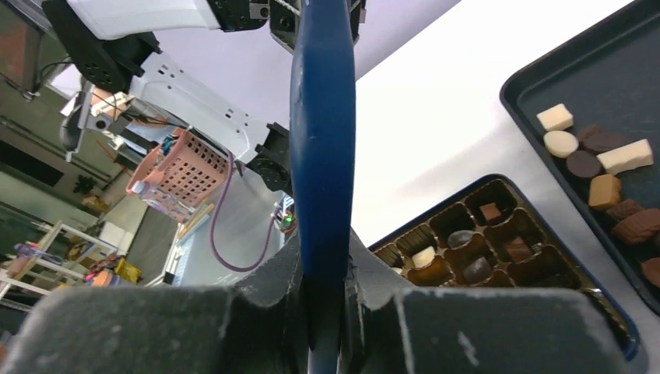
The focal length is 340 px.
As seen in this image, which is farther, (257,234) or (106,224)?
(106,224)

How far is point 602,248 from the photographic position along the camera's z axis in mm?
288

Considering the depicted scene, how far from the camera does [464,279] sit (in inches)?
12.97

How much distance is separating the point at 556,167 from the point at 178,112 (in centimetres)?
47.7

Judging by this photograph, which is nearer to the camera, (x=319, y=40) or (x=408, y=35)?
(x=319, y=40)

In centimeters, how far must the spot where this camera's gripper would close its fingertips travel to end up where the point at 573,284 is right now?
23.1

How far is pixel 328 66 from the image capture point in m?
0.071

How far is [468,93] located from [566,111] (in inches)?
6.46

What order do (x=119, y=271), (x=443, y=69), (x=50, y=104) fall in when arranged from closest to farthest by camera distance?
(x=443, y=69)
(x=119, y=271)
(x=50, y=104)

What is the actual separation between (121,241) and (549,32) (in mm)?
4944

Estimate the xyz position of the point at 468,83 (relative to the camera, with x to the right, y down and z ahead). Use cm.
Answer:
(21.9, -16.2, 52.1)

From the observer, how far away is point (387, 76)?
0.700 meters

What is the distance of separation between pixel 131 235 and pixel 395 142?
4781mm

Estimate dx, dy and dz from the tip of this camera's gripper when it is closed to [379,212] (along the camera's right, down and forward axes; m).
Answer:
(0.076, 0.019, 0.344)

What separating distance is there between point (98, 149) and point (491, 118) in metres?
5.852

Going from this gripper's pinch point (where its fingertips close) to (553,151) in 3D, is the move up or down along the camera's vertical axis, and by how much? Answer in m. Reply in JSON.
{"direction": "up", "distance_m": 0.055}

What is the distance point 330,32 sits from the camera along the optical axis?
7.4 cm

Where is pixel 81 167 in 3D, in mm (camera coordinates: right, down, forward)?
(-3595, -306, 4852)

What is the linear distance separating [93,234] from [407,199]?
5117mm

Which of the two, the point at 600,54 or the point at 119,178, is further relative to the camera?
the point at 119,178

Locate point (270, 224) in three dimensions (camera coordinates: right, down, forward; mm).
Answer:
(-106, 67, 616)

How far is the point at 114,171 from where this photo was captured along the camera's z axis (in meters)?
5.096

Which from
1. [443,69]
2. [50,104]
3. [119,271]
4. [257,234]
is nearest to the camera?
[443,69]

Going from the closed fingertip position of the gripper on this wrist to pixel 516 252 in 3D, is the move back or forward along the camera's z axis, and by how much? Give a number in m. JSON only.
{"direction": "forward", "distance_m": 0.163}

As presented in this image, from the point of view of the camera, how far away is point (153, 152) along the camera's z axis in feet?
3.463

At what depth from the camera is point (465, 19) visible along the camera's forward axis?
24.59 inches

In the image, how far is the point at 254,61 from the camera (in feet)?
2.563
